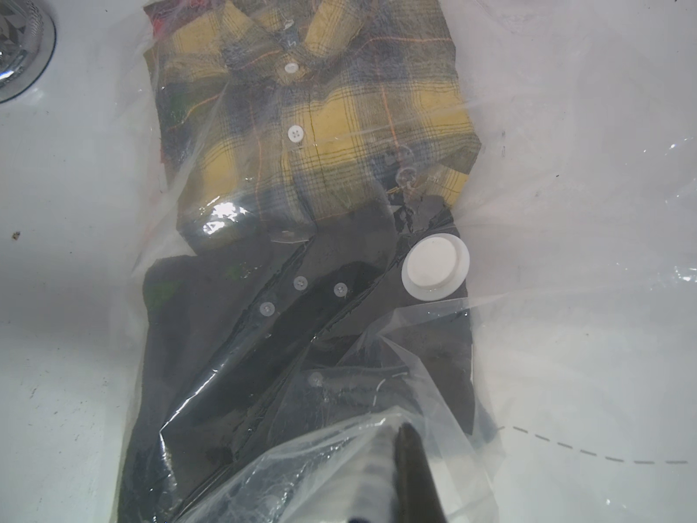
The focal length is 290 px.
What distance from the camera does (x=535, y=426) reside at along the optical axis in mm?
235

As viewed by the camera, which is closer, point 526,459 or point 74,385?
point 526,459

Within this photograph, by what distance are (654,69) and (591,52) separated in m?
0.061

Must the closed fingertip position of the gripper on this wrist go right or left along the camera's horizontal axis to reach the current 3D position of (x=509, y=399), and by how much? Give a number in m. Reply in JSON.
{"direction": "right", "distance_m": 0.129}

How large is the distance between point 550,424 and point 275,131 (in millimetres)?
315

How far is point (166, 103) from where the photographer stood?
289 millimetres

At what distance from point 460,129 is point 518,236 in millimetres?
106

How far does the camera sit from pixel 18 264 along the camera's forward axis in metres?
0.335

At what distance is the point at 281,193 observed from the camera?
0.726 feet

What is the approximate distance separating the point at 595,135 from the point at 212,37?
0.379 m

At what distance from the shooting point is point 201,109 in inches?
10.55

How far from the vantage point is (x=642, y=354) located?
23.4 centimetres

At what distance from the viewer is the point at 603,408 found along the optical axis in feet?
0.757

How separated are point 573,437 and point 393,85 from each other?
309 mm

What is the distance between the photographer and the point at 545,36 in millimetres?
306

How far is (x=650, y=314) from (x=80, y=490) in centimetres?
53.0

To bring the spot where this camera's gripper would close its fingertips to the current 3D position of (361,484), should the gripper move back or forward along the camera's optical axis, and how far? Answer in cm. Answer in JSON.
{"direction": "back", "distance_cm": 2.4}

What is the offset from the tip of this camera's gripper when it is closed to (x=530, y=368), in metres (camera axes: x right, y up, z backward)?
(0.148, -0.034, -0.152)

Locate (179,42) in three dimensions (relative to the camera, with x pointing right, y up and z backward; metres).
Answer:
(-0.164, 0.199, -0.296)

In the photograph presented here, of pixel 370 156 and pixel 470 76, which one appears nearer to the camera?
pixel 370 156

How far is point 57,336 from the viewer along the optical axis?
0.312m

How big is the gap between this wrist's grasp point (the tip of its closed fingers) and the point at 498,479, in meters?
0.214

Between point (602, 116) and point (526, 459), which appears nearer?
point (526, 459)

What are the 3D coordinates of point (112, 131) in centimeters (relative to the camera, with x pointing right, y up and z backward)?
(-27.1, 13.9, -35.1)

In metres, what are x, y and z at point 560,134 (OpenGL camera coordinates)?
(0.212, 0.118, -0.284)
